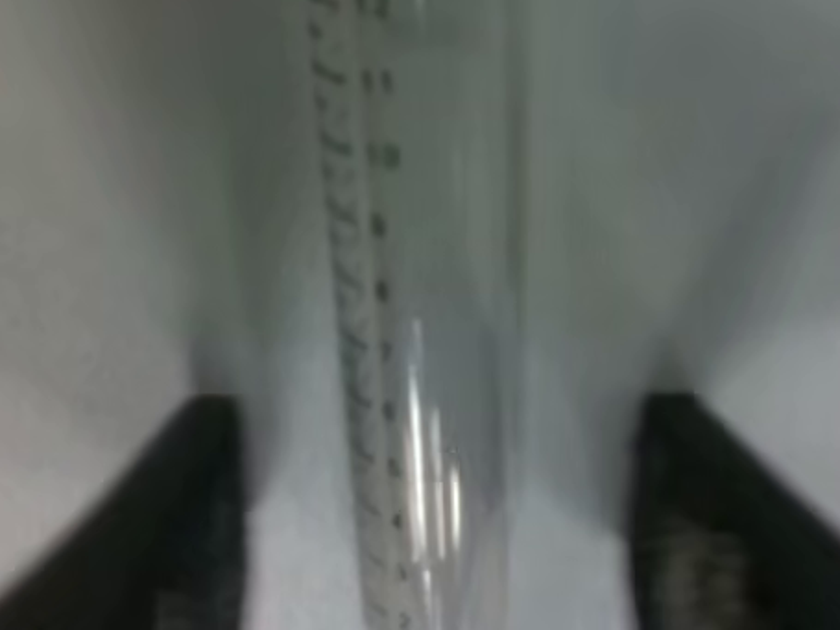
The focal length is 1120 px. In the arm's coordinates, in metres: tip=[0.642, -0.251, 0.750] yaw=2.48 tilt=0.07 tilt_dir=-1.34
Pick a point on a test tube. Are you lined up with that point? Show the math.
Test tube: pixel (399, 205)
Going straight down, the gripper lands at: (425, 456)
Error right in the picture ≈ -0.003 m
Error up in the picture ≈ 0.030 m
Picture right, in the arm's axes = (cos(yaw), sin(yaw)) = (cos(2.48), sin(2.48)) = (-0.789, 0.614)
Picture up, in the arm's axes = (-sin(yaw), cos(yaw)) = (-0.614, -0.789)
Move = error right × picture right + error up × picture up = -0.003 × (-0.789, 0.614) + 0.030 × (-0.614, -0.789) = (-0.016, -0.026) m
Goal = tip + move = (0.642, -0.251) + (-0.016, -0.026) = (0.626, -0.277) m
Distance to move = √((-0.016)² + (-0.026)²) = 0.031 m
Lined up (within 0.02 m)? 0.031 ≥ 0.02, so no
